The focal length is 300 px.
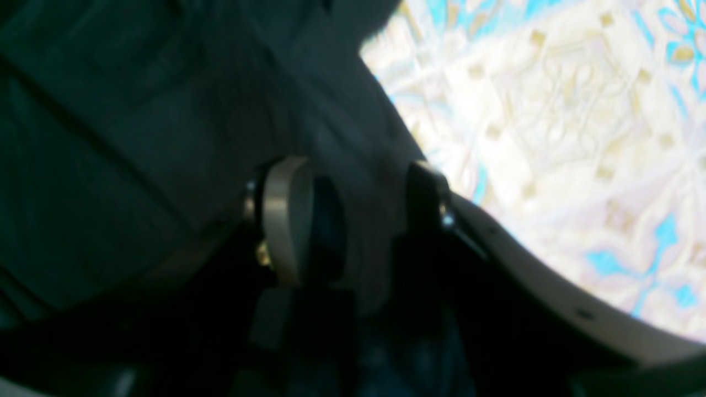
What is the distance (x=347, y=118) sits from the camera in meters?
0.137

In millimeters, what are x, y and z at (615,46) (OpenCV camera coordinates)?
(121, -70, 137)

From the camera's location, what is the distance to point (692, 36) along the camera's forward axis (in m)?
0.133

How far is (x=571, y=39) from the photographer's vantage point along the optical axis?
0.140 metres

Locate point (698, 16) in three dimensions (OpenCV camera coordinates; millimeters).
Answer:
(158, -83, 134)

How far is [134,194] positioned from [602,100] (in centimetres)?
22.8

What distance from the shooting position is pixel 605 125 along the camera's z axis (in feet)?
0.445

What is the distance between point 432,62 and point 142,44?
0.483 ft

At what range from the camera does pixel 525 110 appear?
0.140 meters

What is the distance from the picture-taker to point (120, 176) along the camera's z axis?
15.2 centimetres

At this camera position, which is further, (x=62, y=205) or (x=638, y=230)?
(x=62, y=205)

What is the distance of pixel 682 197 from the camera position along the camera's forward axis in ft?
0.425

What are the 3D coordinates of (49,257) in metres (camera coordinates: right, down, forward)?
(-0.157, 0.030, 0.155)

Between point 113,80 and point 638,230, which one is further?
point 113,80

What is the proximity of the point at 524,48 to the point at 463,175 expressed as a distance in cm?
6.7

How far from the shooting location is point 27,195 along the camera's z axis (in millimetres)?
156

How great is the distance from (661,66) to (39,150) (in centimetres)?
30.7

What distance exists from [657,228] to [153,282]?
0.613 feet

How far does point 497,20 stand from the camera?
14.5 cm

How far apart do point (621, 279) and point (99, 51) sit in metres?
0.274
